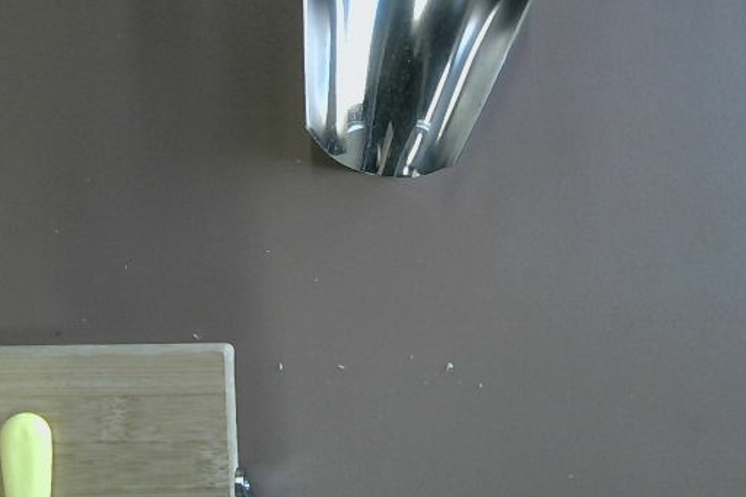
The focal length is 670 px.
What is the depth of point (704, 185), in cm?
31.2
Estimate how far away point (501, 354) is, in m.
0.319
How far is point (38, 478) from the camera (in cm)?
30.2
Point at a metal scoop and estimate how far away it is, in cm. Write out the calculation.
Location: (417, 24)
Edge pixels: (303, 42), (513, 42)
Apparent size = 513 − 303 = 210 px
True size ≈ 8.7 cm
Depth = focal length × true size ÷ apparent size = 670 × 8.7 ÷ 210 = 27.8 cm
